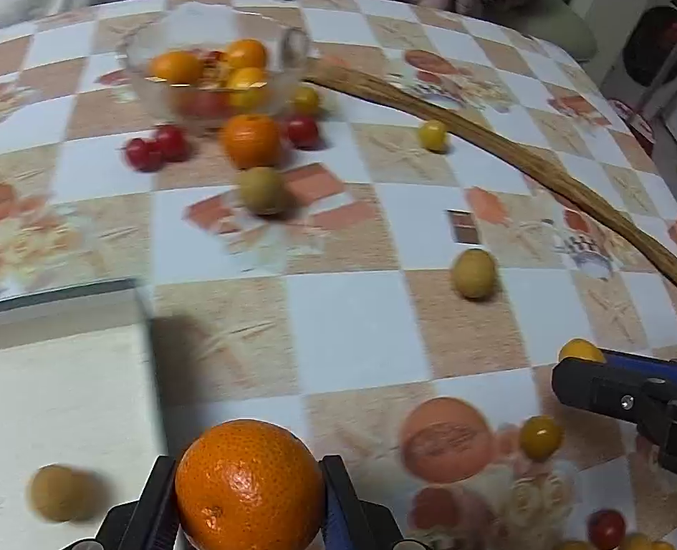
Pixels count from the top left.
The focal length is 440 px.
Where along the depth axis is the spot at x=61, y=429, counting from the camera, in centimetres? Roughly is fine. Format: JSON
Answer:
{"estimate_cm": 15}
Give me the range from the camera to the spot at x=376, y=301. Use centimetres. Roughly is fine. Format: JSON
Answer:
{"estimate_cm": 23}
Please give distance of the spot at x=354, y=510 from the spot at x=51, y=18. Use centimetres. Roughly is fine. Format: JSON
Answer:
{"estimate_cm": 50}
